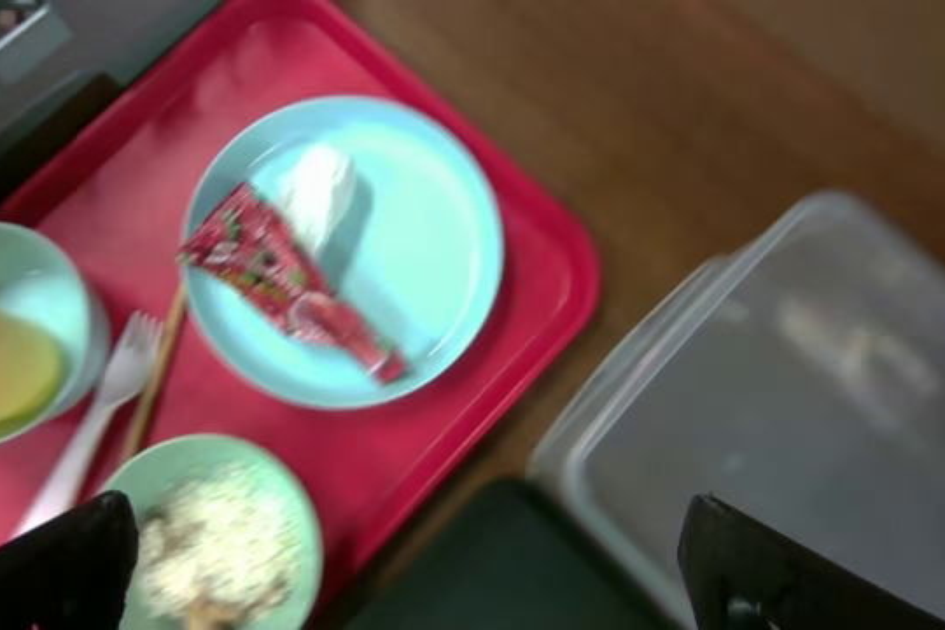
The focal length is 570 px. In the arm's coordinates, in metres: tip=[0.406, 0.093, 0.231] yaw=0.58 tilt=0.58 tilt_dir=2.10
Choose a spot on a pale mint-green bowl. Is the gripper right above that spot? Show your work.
Pale mint-green bowl: at (186, 457)
Where the gripper would land: (393, 437)
Gap right in the picture ≈ -0.111 m
Gap up in the picture ≈ -0.011 m
Picture right, in the arm's axes = (cos(yaw), sin(yaw)) = (cos(0.58), sin(0.58)) = (0.836, 0.548)
Picture up, in the arm's axes = (-sin(yaw), cos(yaw)) = (-0.548, 0.836)
Move = gap right * picture right + gap up * picture up = -0.111 * (0.836, 0.548) + (-0.011) * (-0.548, 0.836) = (-0.087, -0.070) m
Goal = tip + move = (0.406, 0.093) + (-0.087, -0.070) = (0.319, 0.023) m
Distance to move = sqrt((-0.087)^2 + (-0.070)^2) = 0.112 m
Lined up (within 0.02 m)? 0.112 >= 0.02, so no
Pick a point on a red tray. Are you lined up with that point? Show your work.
Red tray: at (275, 51)
Where the gripper would land: (393, 437)
Gap right in the picture ≈ -0.080 m
Gap up in the picture ≈ 0.243 m
Picture right, in the arm's axes = (cos(yaw), sin(yaw)) = (cos(0.58), sin(0.58)) = (0.836, 0.548)
Picture up, in the arm's axes = (-sin(yaw), cos(yaw)) = (-0.548, 0.836)
Move = gap right * picture right + gap up * picture up = -0.080 * (0.836, 0.548) + 0.243 * (-0.548, 0.836) = (-0.200, 0.159) m
Goal = tip + move = (0.406, 0.093) + (-0.200, 0.159) = (0.206, 0.252) m
Distance to move = sqrt((-0.200)^2 + 0.159^2) = 0.256 m
Lined up (within 0.02 m)? 0.256 >= 0.02, so no
